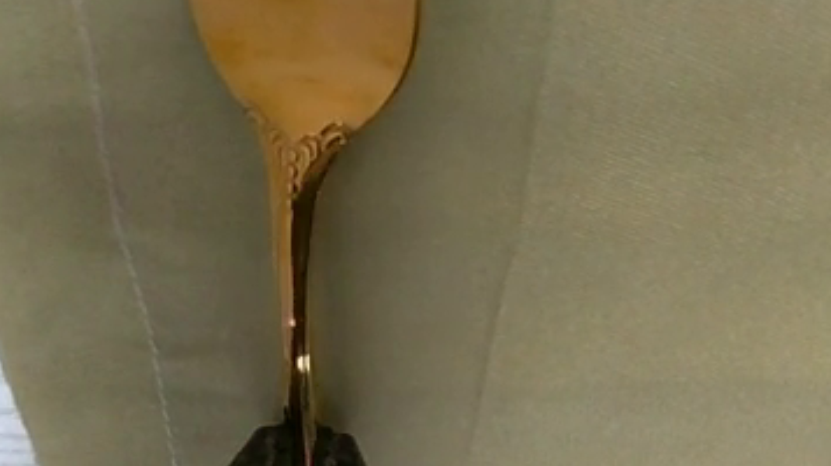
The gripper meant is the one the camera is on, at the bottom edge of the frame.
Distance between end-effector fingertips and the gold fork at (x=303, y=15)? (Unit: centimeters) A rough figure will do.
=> 8 cm
